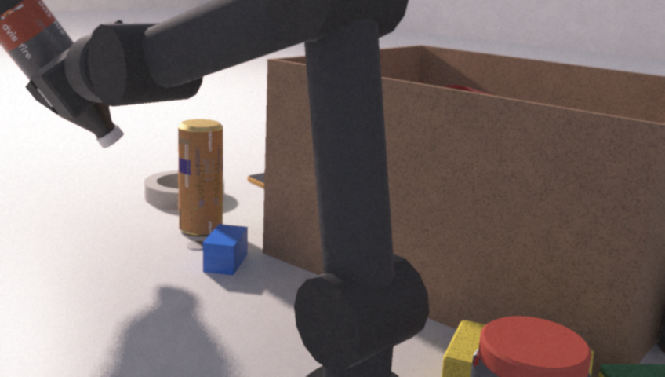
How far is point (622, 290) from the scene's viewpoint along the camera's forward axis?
1.824 ft

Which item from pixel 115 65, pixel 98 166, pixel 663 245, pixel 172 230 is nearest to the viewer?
pixel 115 65

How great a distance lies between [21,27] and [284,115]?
0.28 m

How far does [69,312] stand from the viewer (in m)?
0.65

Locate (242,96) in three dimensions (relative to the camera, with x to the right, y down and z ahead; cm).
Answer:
(-21.9, -22.3, 173.2)

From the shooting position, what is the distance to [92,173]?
1071 millimetres

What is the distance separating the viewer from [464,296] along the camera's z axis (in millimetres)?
650

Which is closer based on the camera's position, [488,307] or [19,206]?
[488,307]

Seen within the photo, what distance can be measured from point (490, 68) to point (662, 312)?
0.38 metres

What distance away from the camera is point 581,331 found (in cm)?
58.4

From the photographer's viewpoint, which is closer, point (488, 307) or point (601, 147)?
point (601, 147)

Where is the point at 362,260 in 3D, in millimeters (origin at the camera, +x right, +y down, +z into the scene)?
(19, 46, 451)

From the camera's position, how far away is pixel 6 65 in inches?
78.81

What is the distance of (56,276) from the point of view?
0.73 meters

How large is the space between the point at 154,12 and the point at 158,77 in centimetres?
386.3

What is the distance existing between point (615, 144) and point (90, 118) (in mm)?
534

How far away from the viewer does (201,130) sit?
80.8cm
